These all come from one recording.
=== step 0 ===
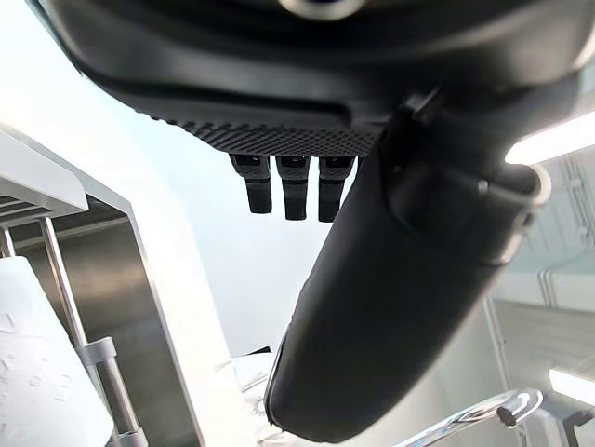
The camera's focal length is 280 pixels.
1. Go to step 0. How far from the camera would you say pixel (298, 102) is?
49 millimetres
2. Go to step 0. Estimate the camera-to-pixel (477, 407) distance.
420 millimetres
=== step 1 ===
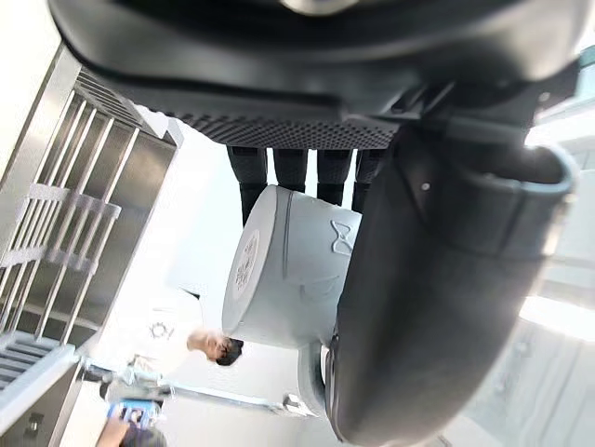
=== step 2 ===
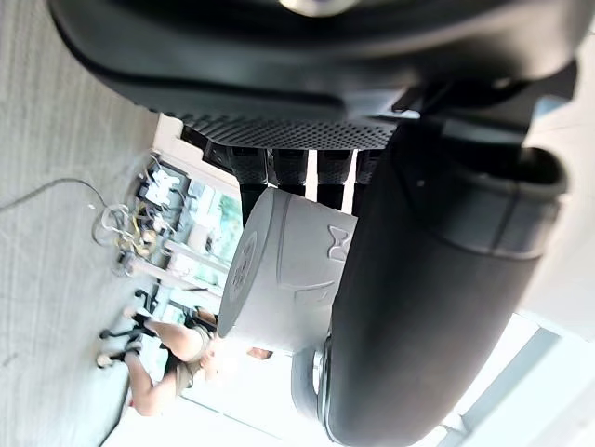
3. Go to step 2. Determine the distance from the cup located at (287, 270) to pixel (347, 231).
29 millimetres
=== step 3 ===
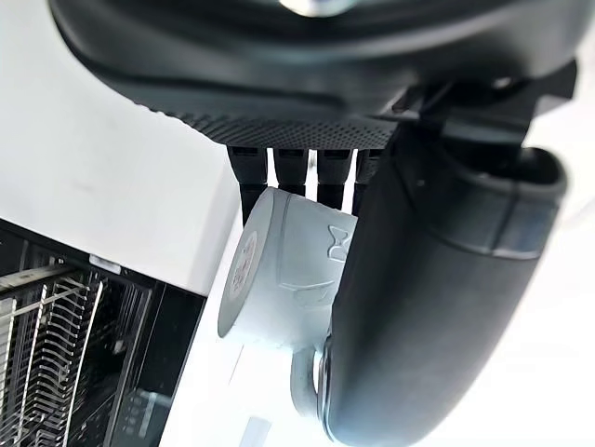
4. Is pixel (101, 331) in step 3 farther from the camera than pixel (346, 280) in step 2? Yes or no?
yes
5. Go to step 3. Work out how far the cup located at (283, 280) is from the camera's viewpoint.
98 millimetres
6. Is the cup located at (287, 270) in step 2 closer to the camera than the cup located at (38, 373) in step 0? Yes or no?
yes
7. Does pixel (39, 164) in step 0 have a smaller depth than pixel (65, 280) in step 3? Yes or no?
yes
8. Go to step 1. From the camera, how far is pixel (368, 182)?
132 millimetres
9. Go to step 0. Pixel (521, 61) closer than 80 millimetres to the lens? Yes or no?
yes
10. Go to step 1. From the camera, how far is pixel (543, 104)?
47 millimetres
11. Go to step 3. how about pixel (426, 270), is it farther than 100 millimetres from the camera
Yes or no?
no
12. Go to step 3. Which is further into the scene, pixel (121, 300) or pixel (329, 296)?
pixel (121, 300)
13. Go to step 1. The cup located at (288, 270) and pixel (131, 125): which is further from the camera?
pixel (131, 125)
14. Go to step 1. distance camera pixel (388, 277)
55 millimetres
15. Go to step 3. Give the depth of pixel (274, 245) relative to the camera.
101 millimetres
